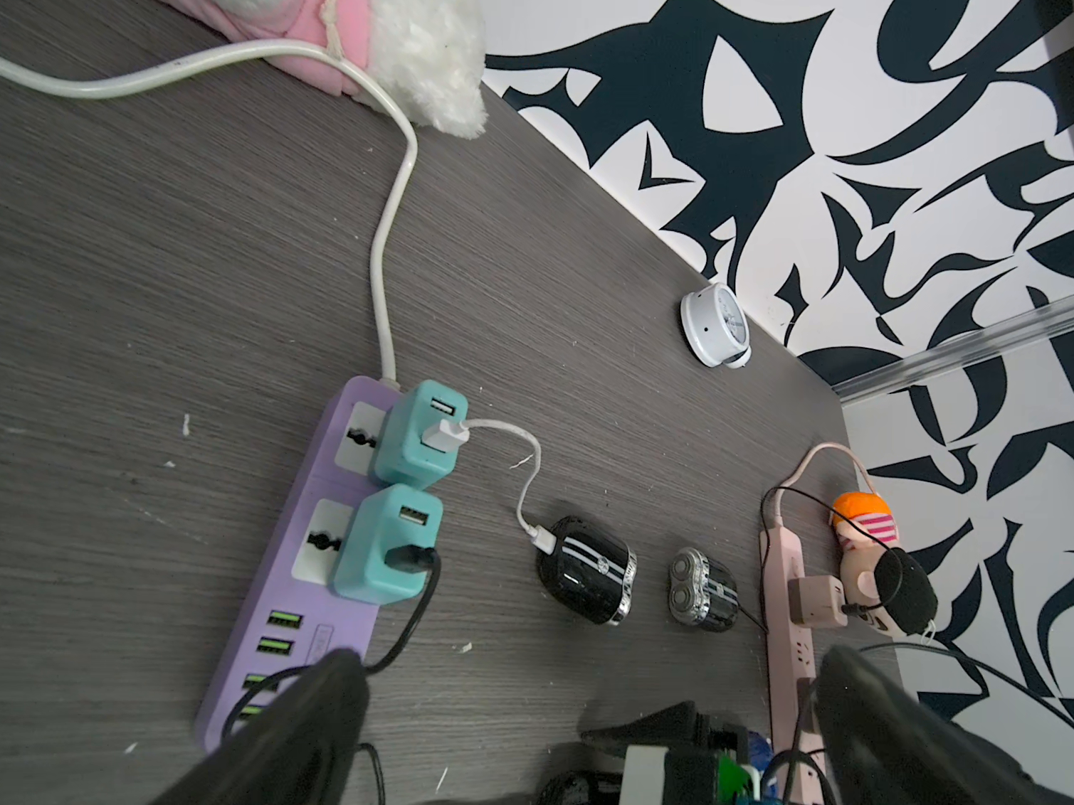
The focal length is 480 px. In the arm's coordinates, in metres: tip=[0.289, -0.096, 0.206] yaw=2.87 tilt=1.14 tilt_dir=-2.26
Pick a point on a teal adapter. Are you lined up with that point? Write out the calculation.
Teal adapter: pixel (410, 464)
Spot straight below the gripper: (304, 685)
Error right in the picture ≈ 0.003 m
Error up in the picture ≈ 0.080 m
Picture right, in the arm's axes = (cos(yaw), sin(yaw)) = (cos(2.87), sin(2.87)) = (-0.963, 0.268)
Picture up, in the arm's axes = (-sin(yaw), cos(yaw)) = (-0.268, -0.963)
Move = error right * picture right + error up * picture up = 0.003 * (-0.963, 0.268) + 0.080 * (-0.268, -0.963) = (-0.024, -0.076) m
Goal = tip + move = (0.289, -0.096) + (-0.024, -0.076) = (0.265, -0.172) m
Distance to move = sqrt((-0.024)^2 + (-0.076)^2) = 0.080 m
Lined up (within 0.02 m)? 0.080 >= 0.02, so no
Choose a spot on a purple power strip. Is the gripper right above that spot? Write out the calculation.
Purple power strip: pixel (334, 482)
Spot straight below the gripper: (304, 685)
Error right in the picture ≈ -0.016 m (measured in the arm's xy plane; from this camera angle, the point appears right of the landing spot)
Error up in the picture ≈ 0.080 m
Picture right, in the arm's axes = (cos(yaw), sin(yaw)) = (cos(2.87), sin(2.87)) = (-0.963, 0.268)
Picture up, in the arm's axes = (-sin(yaw), cos(yaw)) = (-0.268, -0.963)
Move = error right * picture right + error up * picture up = -0.016 * (-0.963, 0.268) + 0.080 * (-0.268, -0.963) = (-0.006, -0.081) m
Goal = tip + move = (0.289, -0.096) + (-0.006, -0.081) = (0.283, -0.177) m
Distance to move = sqrt((-0.006)^2 + (-0.081)^2) = 0.081 m
Lined up (within 0.02 m)? 0.081 >= 0.02, so no
